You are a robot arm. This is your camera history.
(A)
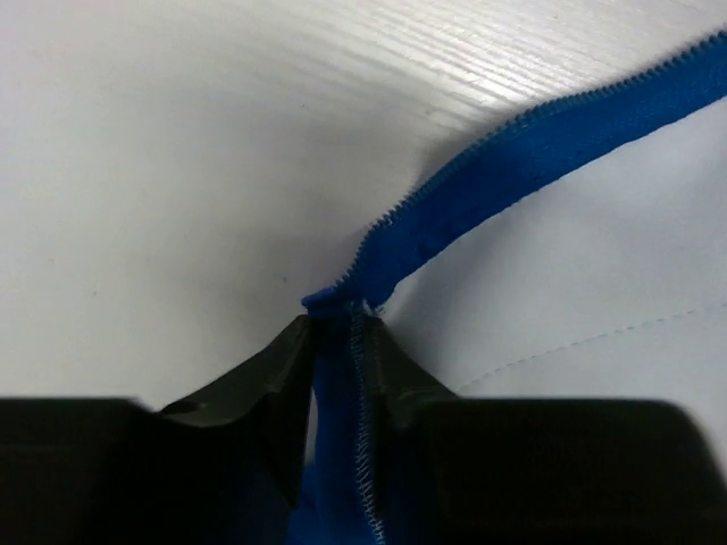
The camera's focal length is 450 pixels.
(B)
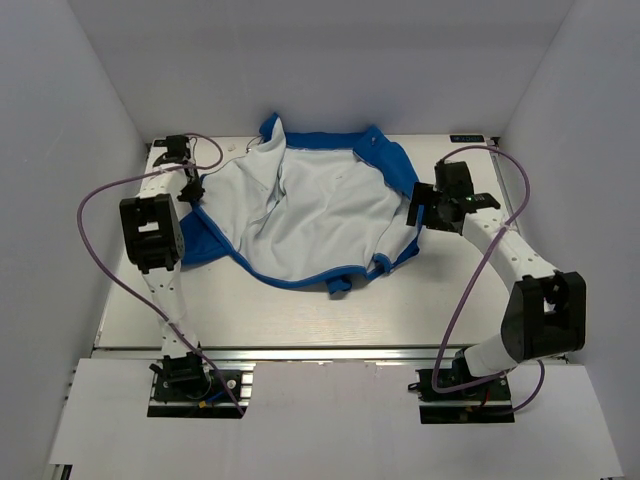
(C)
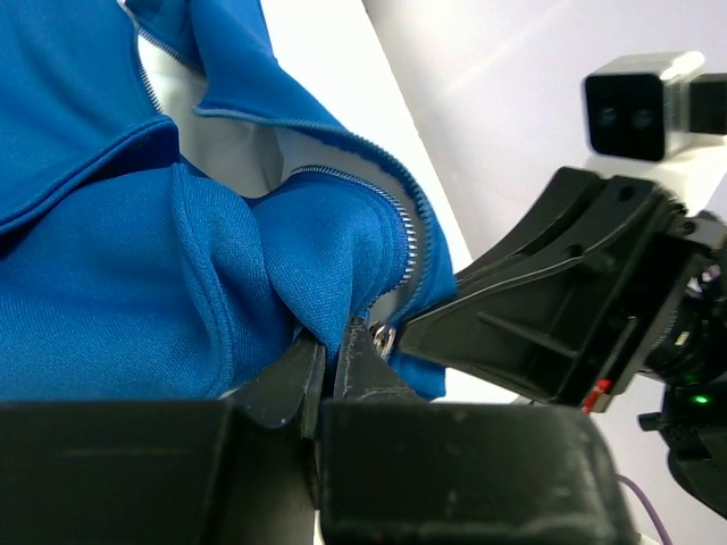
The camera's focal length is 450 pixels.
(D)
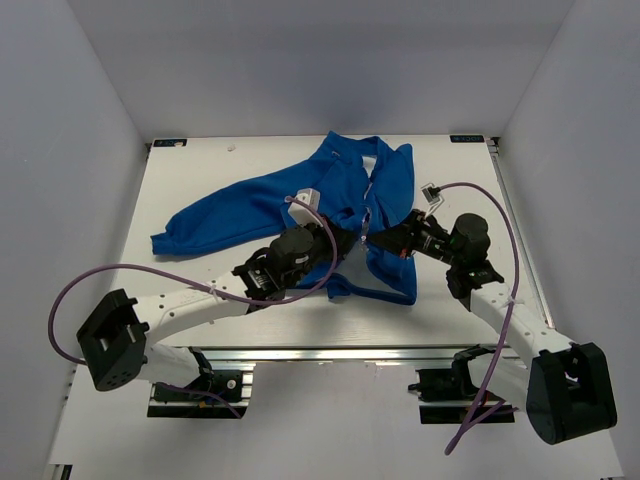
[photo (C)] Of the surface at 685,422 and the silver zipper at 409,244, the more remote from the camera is the surface at 685,422.
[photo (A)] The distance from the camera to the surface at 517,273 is 14.0 centimetres.
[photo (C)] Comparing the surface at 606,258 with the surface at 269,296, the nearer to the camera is the surface at 269,296.
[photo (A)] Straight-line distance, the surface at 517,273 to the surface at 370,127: 6.4 centimetres.
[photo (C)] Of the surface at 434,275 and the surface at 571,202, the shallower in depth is the surface at 434,275.
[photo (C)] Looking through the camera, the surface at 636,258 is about 17.7 centimetres away.
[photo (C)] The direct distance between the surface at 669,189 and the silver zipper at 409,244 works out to 12.3 centimetres.
